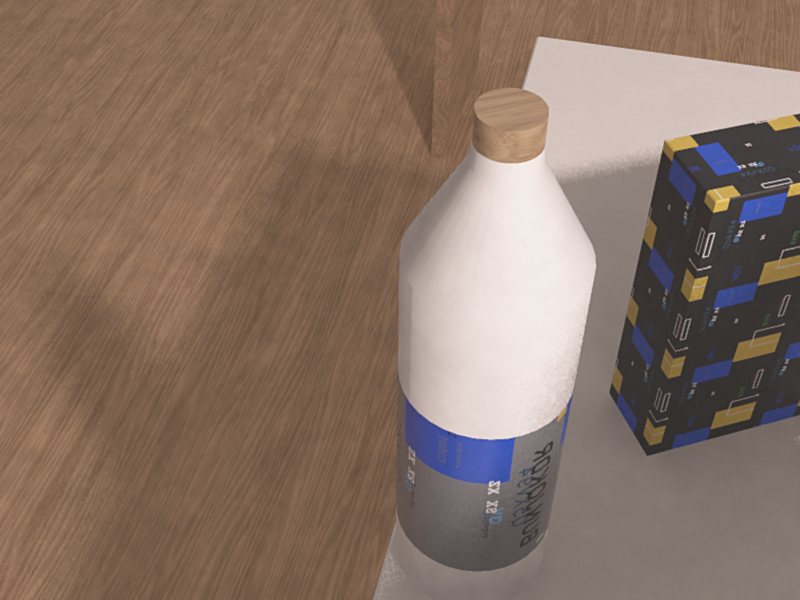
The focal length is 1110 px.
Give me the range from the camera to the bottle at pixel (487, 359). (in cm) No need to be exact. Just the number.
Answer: 48
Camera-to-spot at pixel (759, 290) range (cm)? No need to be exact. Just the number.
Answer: 62
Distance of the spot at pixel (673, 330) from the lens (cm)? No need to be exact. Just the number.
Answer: 64
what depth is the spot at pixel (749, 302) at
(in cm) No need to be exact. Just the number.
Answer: 63
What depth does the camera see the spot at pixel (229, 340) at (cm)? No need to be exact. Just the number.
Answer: 205
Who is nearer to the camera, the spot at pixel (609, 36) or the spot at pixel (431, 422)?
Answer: spot at pixel (431, 422)
